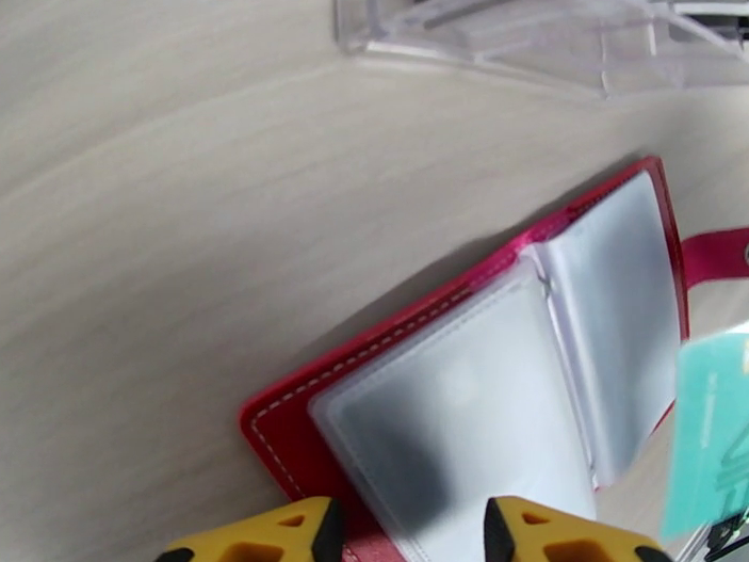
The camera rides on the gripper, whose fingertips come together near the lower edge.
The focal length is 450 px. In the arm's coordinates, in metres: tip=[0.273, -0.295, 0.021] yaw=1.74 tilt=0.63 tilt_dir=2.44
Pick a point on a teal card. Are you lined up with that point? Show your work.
Teal card: pixel (731, 433)
Spot straight below the gripper: (397, 519)
Error right in the image ≈ 0.095 m
Error up in the image ≈ 0.009 m
Image right, in the arm's axes = (cos(yaw), sin(yaw)) = (cos(1.74), sin(1.74)) = (-0.168, 0.986)
Image up, in the arm's axes = (-sin(yaw), cos(yaw)) = (-0.986, -0.168)
Move = error right × image right + error up × image up = 0.095 × (-0.168, 0.986) + 0.009 × (-0.986, -0.168) = (-0.025, 0.092) m
New position = tip + move = (0.273, -0.295) + (-0.025, 0.092) = (0.248, -0.203) m
Distance to move = √((-0.025)² + 0.092²) = 0.095 m
Lined up (within 0.02 m)? 0.095 ≥ 0.02, so no
